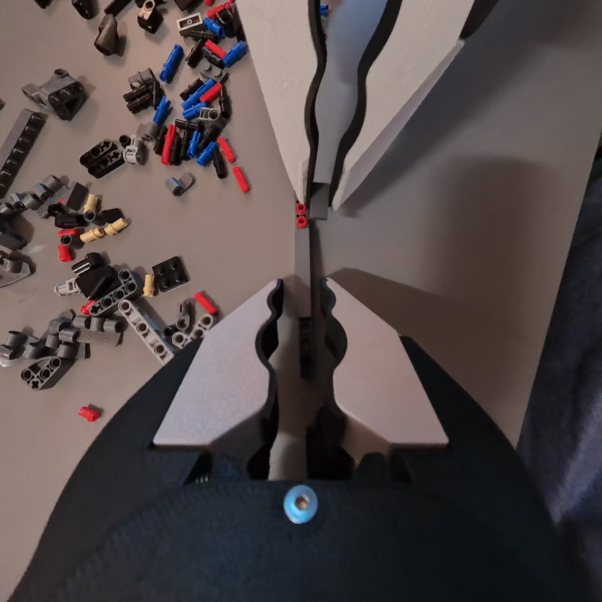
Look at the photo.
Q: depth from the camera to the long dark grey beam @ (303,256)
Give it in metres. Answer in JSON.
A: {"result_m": 0.155}
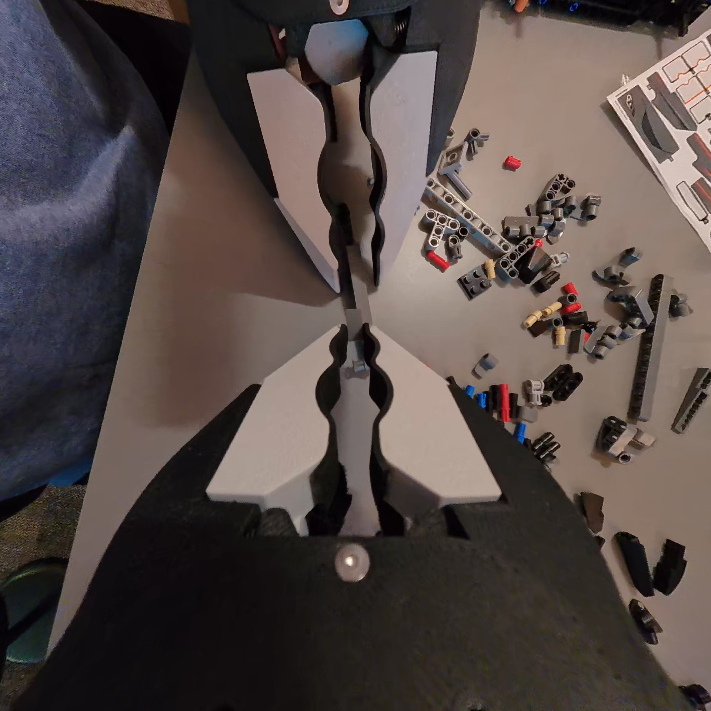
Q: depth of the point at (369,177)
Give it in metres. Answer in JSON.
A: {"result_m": 0.194}
